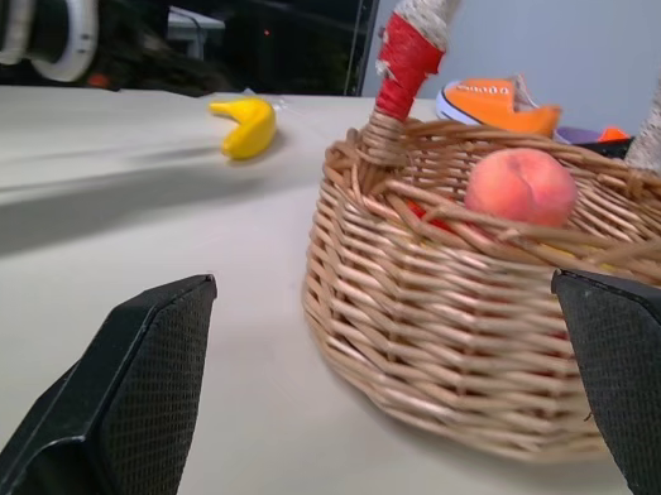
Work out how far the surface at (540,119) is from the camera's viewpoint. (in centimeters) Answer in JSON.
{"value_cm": 60.6}
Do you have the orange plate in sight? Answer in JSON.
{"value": false}
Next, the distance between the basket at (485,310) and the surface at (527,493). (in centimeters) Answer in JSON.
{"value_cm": 8.6}
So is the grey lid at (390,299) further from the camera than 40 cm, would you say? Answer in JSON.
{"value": null}
